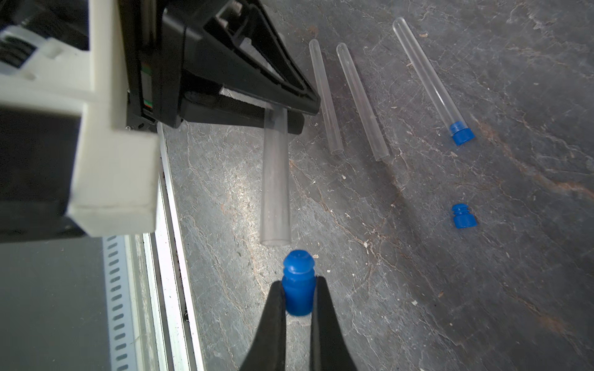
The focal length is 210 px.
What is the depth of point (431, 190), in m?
0.21
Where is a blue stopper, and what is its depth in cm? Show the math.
Location: (300, 273)
Edges: (281, 282), (315, 282)
Size in the image = 315 - 281 = 34 px
Actual size: about 1.4 cm
Distance = focal length * actual size / size in the image = 210 * 1.4 / 34 = 8.6 cm
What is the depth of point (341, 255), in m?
0.22
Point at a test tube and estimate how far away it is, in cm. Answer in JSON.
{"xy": [462, 134], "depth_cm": 20.7}
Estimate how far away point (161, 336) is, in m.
0.25
